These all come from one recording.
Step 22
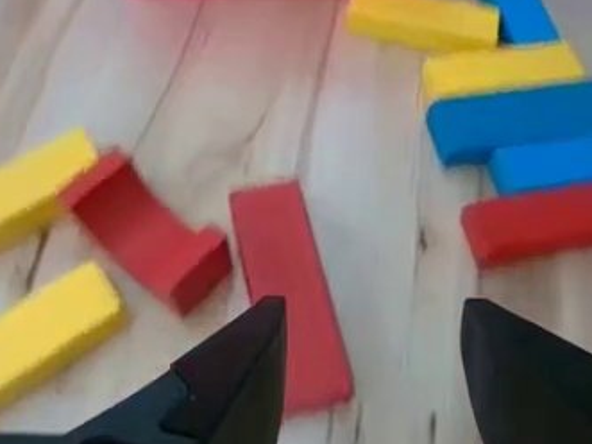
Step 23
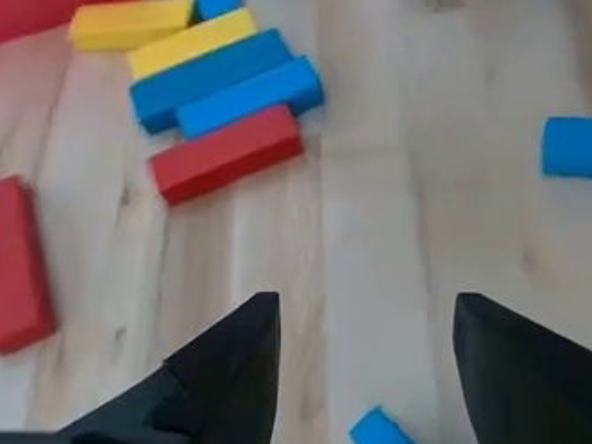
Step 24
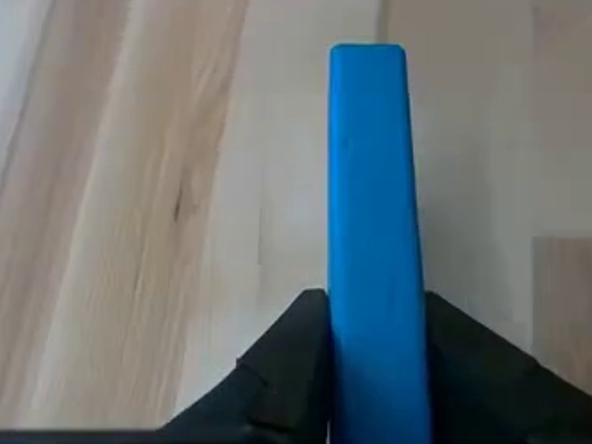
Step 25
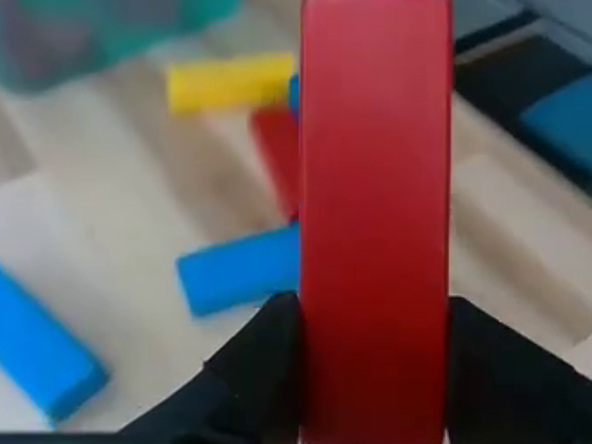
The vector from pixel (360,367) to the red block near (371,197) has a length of 2.8 centimetres.
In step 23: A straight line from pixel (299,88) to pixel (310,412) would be 16.0 centimetres long.
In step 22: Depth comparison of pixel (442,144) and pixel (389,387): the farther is pixel (442,144).
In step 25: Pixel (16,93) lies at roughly 33.5 centimetres from the camera.
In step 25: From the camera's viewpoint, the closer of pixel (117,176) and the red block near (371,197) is the red block near (371,197).
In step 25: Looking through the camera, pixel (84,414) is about 22.1 centimetres away.
